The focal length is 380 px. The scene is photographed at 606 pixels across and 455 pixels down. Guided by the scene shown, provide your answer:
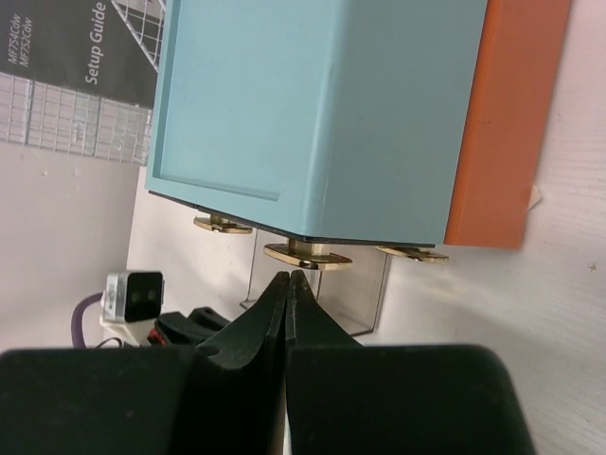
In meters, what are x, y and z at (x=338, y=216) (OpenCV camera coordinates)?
(0.010, -0.004, 0.109)

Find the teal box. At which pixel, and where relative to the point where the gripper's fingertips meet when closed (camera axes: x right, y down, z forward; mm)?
(322,105), offset (10, -53, -48)

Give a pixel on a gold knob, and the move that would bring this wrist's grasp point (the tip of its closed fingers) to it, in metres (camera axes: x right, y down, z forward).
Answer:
(308, 254), offset (0.006, -0.010, -0.005)

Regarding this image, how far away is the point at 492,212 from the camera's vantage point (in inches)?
6.48

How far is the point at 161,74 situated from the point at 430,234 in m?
0.178

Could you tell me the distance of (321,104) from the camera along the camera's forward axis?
10.1cm

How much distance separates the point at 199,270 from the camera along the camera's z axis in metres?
0.519

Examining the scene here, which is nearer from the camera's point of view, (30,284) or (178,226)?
(178,226)

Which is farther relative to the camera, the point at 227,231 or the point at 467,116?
the point at 227,231

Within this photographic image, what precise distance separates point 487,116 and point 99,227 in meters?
0.939

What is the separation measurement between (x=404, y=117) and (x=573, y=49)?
0.130 meters

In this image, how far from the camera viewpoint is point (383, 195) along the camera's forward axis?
4.69 inches

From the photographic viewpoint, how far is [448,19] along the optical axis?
0.126m

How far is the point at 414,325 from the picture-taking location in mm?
244

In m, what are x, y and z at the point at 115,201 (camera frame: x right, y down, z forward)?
(-0.460, -0.070, 0.902)

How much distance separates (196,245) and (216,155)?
39.7 centimetres

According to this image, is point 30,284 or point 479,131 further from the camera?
point 30,284

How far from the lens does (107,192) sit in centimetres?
88.6

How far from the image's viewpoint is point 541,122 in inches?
7.18
